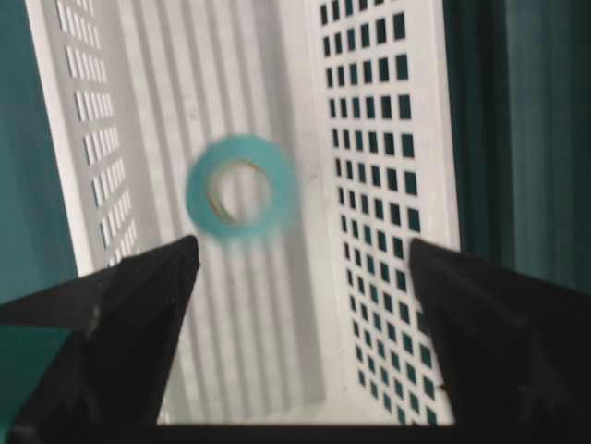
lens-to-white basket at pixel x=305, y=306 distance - 358 millimetres
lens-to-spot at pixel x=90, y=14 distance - 290 millimetres
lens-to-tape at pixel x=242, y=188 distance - 330 millimetres
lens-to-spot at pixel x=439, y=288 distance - 128 millimetres
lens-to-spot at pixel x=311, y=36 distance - 321 millimetres
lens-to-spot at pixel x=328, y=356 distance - 369 millimetres
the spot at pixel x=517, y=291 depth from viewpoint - 104 millimetres
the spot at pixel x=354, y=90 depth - 285 millimetres
